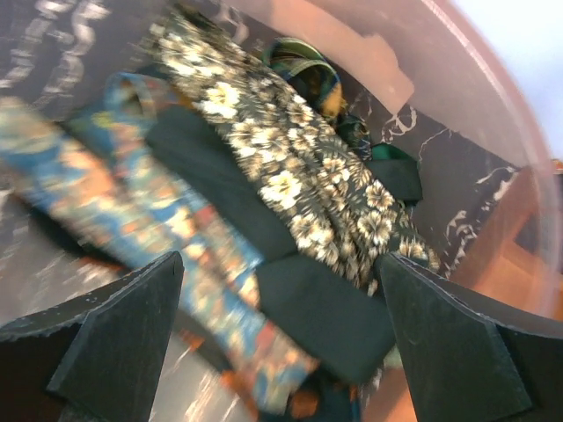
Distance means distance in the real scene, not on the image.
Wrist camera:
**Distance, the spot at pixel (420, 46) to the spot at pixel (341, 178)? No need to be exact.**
12 centimetres.

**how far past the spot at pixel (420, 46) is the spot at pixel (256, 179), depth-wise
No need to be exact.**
6 centimetres.

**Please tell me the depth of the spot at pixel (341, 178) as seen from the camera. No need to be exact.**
30 centimetres.

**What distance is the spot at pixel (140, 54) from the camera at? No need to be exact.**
37 centimetres.

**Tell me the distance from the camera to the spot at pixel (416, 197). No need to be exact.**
30 centimetres.

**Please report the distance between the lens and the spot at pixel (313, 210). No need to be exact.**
30 centimetres.

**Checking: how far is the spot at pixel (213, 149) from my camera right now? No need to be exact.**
30 centimetres.

